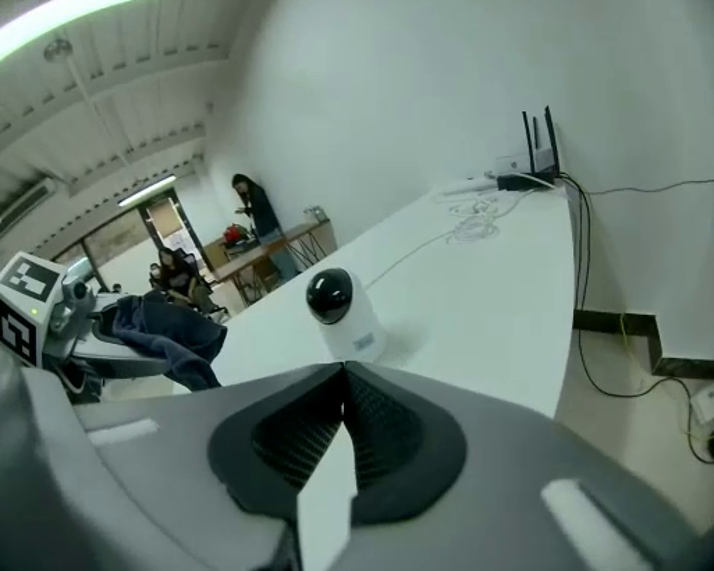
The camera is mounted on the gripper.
The distance from the camera to pixel 198,91 is 1.53 m.
The camera is separated from pixel 343,148 by 1.11 m.
Of pixel 341,233 and pixel 358,243, the more distant from the viewpoint is pixel 341,233.
Pixel 198,91 lies at a distance from pixel 343,148 of about 2.44 m.
When pixel 401,216 and pixel 263,116 are compared by camera distance, the farther is pixel 263,116.
Pixel 366,197 appears at a camera distance of 1.22 m.
